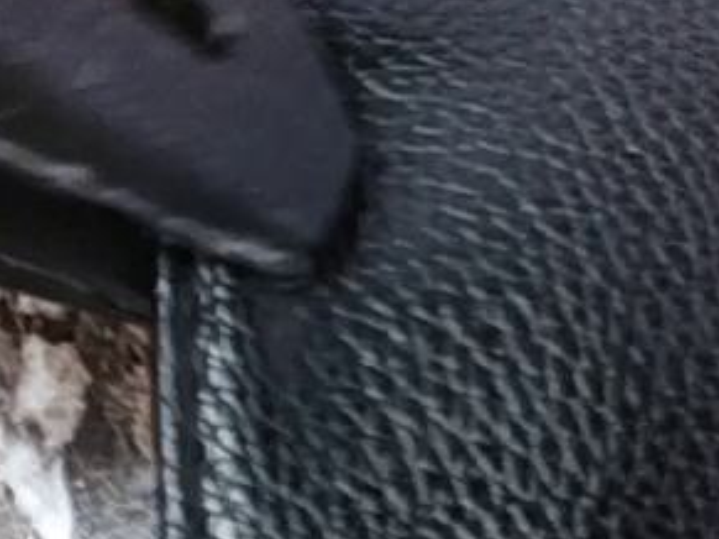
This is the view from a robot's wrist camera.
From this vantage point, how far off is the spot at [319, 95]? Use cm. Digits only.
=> 6.5
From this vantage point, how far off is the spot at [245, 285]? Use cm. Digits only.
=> 6.5
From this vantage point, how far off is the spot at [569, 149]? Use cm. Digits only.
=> 6.7
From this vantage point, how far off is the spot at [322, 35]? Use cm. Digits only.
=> 7.1
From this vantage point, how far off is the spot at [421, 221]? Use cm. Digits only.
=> 6.6
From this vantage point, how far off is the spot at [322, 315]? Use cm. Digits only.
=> 6.4
